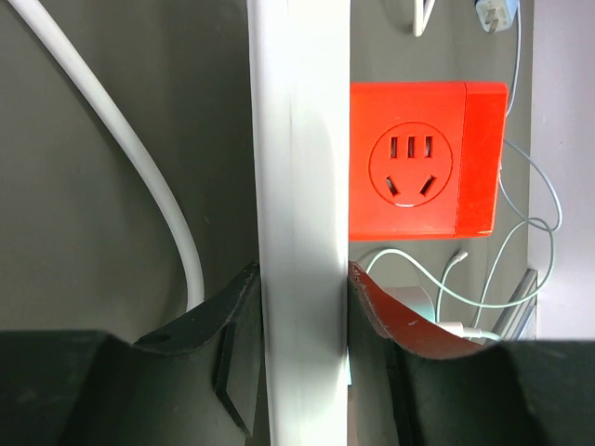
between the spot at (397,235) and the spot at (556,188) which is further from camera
the spot at (556,188)
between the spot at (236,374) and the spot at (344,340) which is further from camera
the spot at (344,340)
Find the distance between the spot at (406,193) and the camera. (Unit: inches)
about 5.3 inches
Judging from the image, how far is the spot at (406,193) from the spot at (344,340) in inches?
about 2.3 inches
